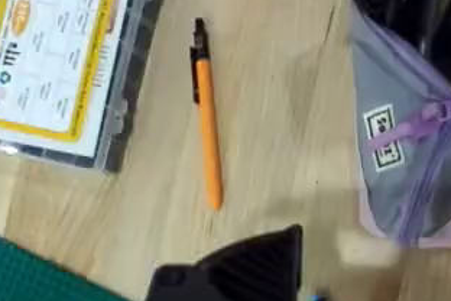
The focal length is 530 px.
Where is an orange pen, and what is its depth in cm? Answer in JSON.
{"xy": [201, 77], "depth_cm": 39.8}
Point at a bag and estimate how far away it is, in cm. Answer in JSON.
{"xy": [437, 133], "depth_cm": 29.2}
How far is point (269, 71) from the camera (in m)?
0.396
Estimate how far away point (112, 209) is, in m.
0.415
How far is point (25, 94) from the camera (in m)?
0.394
